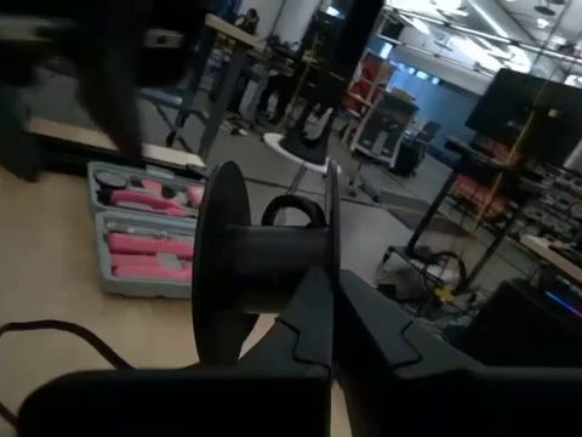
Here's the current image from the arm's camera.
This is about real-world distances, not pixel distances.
A straight line from the point at 505,262 to the point at 505,78 would be 5.5 ft long.
The point at 284,313 and the point at 361,248 are 9.5 ft apart.
The point at 505,78 appears at a camera distance of 7.8 ft.
